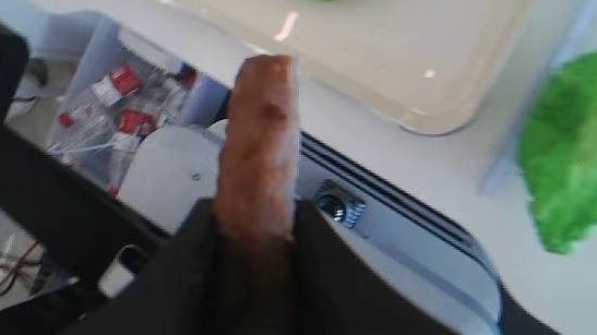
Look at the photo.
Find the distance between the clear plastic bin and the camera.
49.6 in
